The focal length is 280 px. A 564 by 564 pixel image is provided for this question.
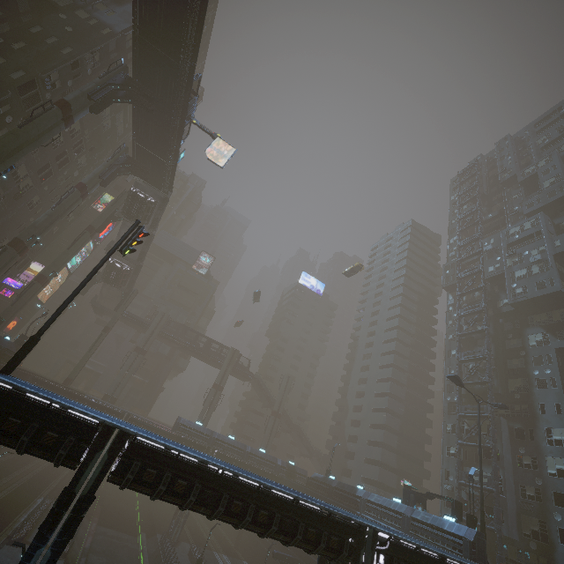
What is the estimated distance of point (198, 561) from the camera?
29859mm

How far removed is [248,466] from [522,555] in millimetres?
33827

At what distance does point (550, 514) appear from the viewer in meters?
28.5

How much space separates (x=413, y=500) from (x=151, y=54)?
1970 inches

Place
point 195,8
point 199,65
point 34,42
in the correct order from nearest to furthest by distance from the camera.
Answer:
point 195,8 < point 34,42 < point 199,65

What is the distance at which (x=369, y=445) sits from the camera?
53.1m

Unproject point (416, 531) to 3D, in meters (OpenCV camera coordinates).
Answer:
(12.08, 22.45, 25.34)

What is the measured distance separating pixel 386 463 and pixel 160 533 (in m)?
36.8

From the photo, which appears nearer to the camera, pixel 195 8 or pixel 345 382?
pixel 195 8

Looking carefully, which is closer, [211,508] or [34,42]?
[211,508]

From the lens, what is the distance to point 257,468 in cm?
4481

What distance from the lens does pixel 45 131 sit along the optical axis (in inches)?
912

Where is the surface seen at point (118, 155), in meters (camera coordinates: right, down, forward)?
(-20.63, -15.96, 35.59)

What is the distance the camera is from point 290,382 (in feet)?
210

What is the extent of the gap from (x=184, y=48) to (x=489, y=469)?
54218 mm

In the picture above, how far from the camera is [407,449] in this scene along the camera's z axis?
5200 centimetres

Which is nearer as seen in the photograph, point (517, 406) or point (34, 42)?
point (34, 42)

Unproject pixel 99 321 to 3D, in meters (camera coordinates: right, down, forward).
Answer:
(-43.65, 9.36, 67.31)

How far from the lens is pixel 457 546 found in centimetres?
2209

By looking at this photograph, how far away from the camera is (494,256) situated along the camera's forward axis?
4647 cm

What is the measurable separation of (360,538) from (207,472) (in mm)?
9088

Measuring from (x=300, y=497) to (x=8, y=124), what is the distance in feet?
124

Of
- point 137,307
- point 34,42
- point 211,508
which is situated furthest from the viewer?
point 137,307
